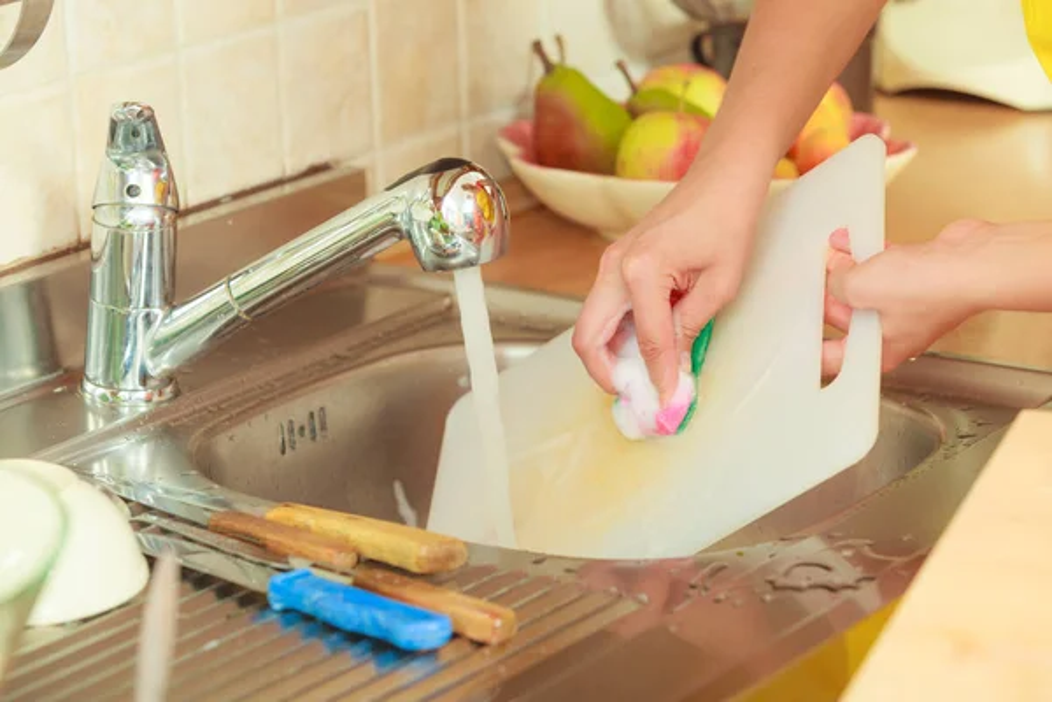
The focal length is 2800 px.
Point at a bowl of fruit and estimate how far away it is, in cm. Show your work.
Pixel: (651, 141)
Edge pixels: (500, 148), (914, 144)
Size in pixels = √((914 − 500)² + (148 − 144)²) = 414 px
True size ≈ 26.3 cm
Distance from the camera = focal length × true size / size in pixels = 2800 × 26.3 / 414 = 177.9 cm
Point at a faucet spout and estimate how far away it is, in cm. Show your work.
Pixel: (213, 315)
Edge pixels: (90, 297), (504, 202)
Size in pixels = √((504 − 90)² + (297 − 202)²) = 425 px
True size ≈ 22.3 cm
Distance from the camera = focal length × true size / size in pixels = 2800 × 22.3 / 425 = 146.9 cm
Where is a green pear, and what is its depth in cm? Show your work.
Pixel: (574, 120)
Edge pixels: (537, 41), (600, 172)
Size in pixels = √((600 − 537)² + (172 − 41)²) = 145 px
True size ≈ 9.3 cm
Distance from the camera = focal length × true size / size in pixels = 2800 × 9.3 / 145 = 179.6 cm
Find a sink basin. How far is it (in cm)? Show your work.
Pixel: (405, 429)
Edge pixels: (206, 434), (916, 465)
Size in pixels = √((916 − 206)² + (465 − 434)²) = 711 px
True size ≈ 40.0 cm
Distance from the camera = focal length × true size / size in pixels = 2800 × 40.0 / 711 = 157.5 cm
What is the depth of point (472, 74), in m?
1.829
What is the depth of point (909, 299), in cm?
142.0
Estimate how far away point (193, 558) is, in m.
1.343
